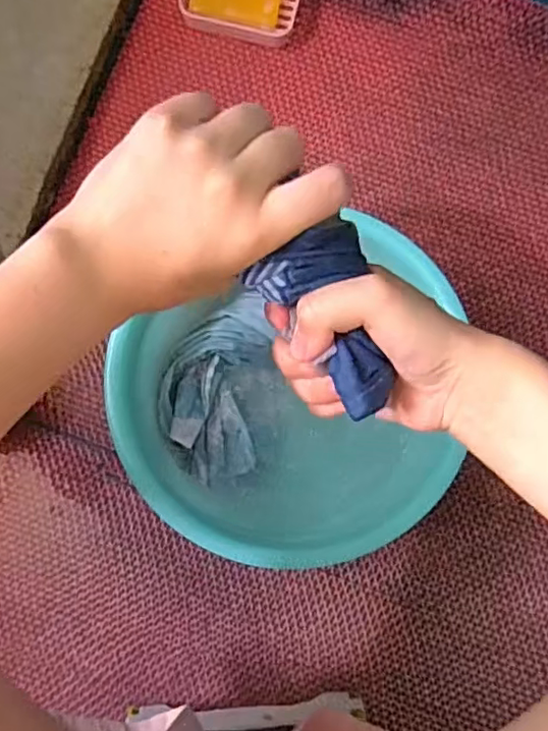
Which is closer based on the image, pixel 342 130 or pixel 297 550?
pixel 297 550

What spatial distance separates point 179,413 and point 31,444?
0.603 feet

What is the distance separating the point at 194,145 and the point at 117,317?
76mm

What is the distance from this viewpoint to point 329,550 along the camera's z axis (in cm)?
52.8

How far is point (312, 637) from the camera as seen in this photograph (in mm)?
640

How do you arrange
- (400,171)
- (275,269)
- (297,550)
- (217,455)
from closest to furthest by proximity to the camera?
(275,269) → (297,550) → (217,455) → (400,171)

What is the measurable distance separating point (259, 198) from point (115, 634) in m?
0.55

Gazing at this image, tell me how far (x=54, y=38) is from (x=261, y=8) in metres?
0.23

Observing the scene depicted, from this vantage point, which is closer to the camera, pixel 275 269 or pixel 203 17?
pixel 275 269

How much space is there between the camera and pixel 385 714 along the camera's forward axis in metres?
0.62

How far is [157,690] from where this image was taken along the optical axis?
62.5 cm

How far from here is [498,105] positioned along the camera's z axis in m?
0.73

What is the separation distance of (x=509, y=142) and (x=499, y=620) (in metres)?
0.53

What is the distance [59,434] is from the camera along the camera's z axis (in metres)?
0.66

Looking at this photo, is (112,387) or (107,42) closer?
(112,387)

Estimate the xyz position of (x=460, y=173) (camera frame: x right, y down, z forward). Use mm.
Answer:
(209, -213, 722)

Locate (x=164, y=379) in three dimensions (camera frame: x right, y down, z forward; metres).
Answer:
(-0.109, 0.014, 0.611)

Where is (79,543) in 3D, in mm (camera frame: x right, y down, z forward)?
(-211, 193, 652)

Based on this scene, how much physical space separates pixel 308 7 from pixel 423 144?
0.685 ft

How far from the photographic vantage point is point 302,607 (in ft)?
2.12

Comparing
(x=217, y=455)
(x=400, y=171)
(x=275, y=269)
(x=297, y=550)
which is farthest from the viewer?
(x=400, y=171)

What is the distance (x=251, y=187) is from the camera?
0.820 ft

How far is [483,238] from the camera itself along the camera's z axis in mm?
713
